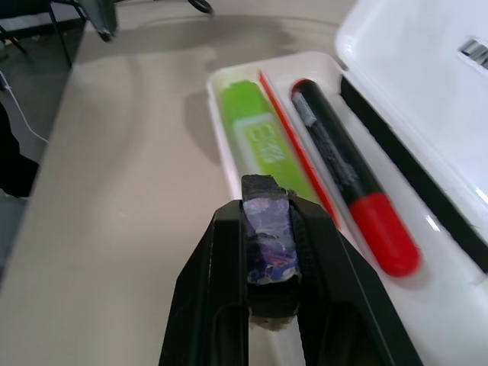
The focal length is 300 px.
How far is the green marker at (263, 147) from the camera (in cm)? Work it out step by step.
Real span ≈ 2.4 cm
Opposite edges: (243, 158), (284, 138)
Apparent span = √((284 - 243)² + (158 - 138)²) = 46 px
Distance = focal length × real span / apparent span = 300 × 2.4 / 46 = 15.7 cm
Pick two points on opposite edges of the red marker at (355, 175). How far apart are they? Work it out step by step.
Real span ≈ 1.7 cm
Opposite edges: (338, 187), (369, 168)
Apparent span = √((369 - 338)² + (187 - 168)²) = 36 px
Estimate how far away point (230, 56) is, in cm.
26.2
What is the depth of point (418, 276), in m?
0.134
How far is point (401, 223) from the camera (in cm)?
12.8
